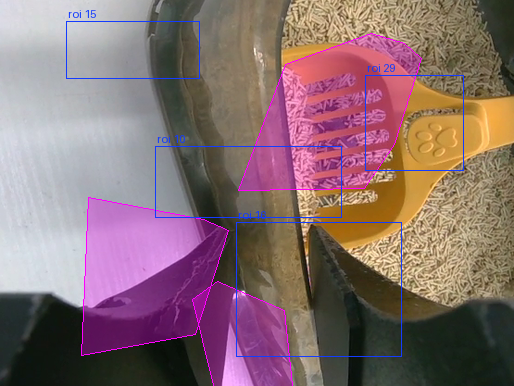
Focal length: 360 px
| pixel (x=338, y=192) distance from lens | 7.9 inches |
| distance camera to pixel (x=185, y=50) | 5.0 inches |
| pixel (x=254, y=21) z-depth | 3.8 inches |
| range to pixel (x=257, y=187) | 4.6 inches |
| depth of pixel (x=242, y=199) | 5.0 inches |
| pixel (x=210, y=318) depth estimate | 3.7 inches |
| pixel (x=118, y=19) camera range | 7.3 inches |
